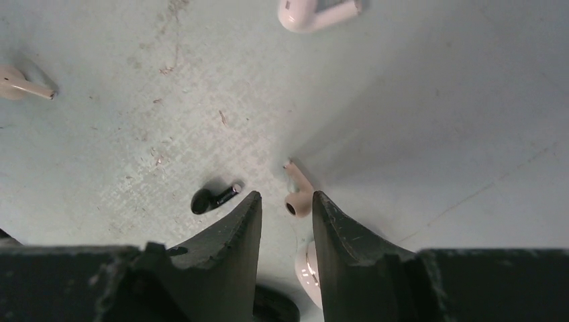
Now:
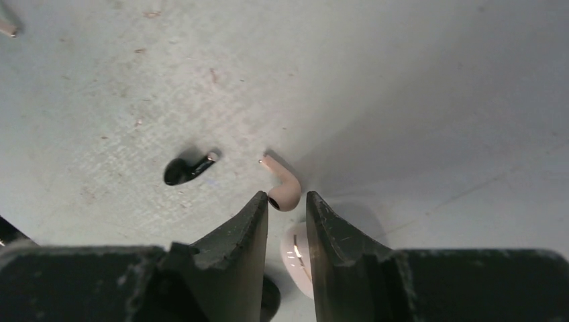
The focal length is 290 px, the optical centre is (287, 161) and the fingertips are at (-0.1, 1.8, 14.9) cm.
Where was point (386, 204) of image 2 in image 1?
[389, 218]
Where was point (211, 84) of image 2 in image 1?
[220, 124]
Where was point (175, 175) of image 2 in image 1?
[202, 204]
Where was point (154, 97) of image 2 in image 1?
[171, 139]
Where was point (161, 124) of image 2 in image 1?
[178, 162]
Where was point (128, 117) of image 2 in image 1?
[149, 158]
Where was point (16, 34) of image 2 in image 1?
[53, 96]
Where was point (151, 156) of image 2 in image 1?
[171, 191]
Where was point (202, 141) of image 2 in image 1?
[217, 174]
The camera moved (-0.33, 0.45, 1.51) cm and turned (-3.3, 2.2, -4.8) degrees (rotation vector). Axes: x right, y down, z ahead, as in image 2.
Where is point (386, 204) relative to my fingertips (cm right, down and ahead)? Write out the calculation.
Same point in image 1: (389, 218)
Lens distortion: small
With the camera's turn undone = (389, 218) rotated by (3.3, -2.2, 4.8) degrees = (371, 208)
Disparity in x = 371 − 386 = -15 px
Pixels from centre = 371 − 287 = 84 px
Depth = (focal length × move right − pixels from centre × move ahead) ÷ disparity = (290 × (-0.33) − 84 × 1.51) ÷ (-15) = (-95.7 − 126.84) ÷ (-15) = -222.54 ÷ (-15) = 14.8 cm
Right of the camera = (x − centre x) × depth ÷ focal length = (386 − 287) × 14.8 ÷ 290 = 5.1 cm
Down from the camera = (y − centre y) × depth ÷ focal length = (204 − 161) × 14.8 ÷ 290 = 2.2 cm
From the fingertips = (right, down, depth) − fingertips = (5.1, 2.2, 14.8) − (-0.1, 1.8, 14.9) = (5.2, 0.4, -0.1) cm
Would the fingertips close on that exact spot? no
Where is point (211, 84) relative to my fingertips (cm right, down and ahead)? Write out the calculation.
Same point in image 1: (220, 124)
Lens distortion: small
With the camera's turn undone = (220, 124) rotated by (3.3, -2.2, 4.8) degrees = (212, 100)
Disparity in y = 100 − 84 = 16 px
Pixels from centre = 100 − 161 = -61 px
Depth = (focal length × move down − pixels from centre × move ahead) ÷ disparity = (290 × 0.45 − (-61) × 1.51) ÷ 16 = (130.5 − (-92.11)) ÷ 16 = 222.61 ÷ 16 = 13.9 cm
Right of the camera = (x − centre x) × depth ÷ focal length = (211 − 287) × 13.9 ÷ 290 = -3.6 cm
Down from the camera = (y − centre y) × depth ÷ focal length = (84 − 161) × 13.9 ÷ 290 = -3.7 cm
From the fingertips = (right, down, depth) − fingertips = (-3.6, -3.7, 13.9) − (-0.1, 1.8, 14.9) = (-3.5, -5.5, -1.0) cm
Would the fingertips close on that exact spot? no
